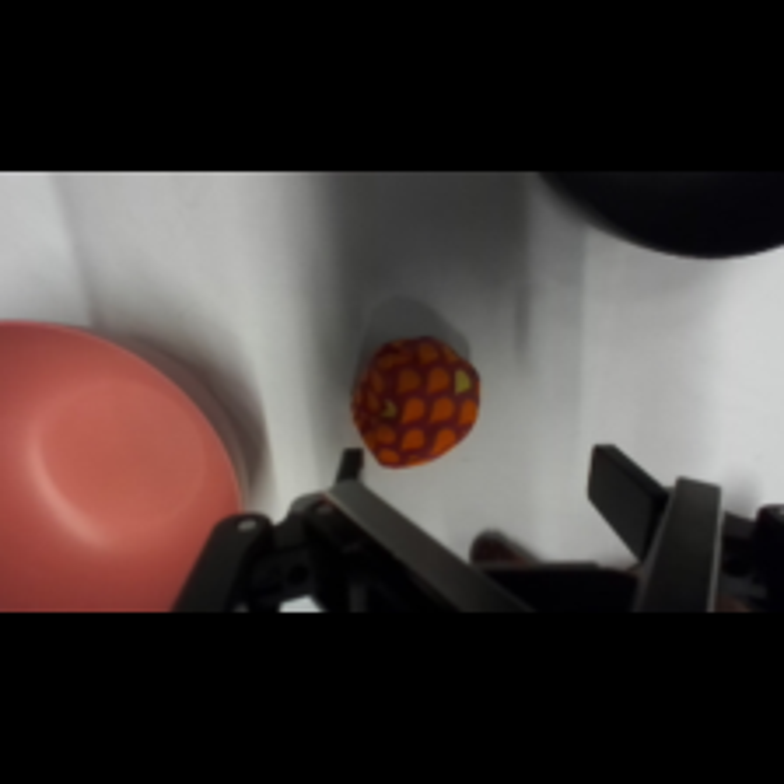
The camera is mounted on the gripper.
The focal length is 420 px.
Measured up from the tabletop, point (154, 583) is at 0.02 m.
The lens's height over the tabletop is 0.24 m.
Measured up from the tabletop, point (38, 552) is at 0.02 m.
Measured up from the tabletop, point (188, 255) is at 0.00 m.
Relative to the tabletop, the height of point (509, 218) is 0.00 m.
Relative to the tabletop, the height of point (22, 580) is 0.03 m.
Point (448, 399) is 0.04 m above the tabletop.
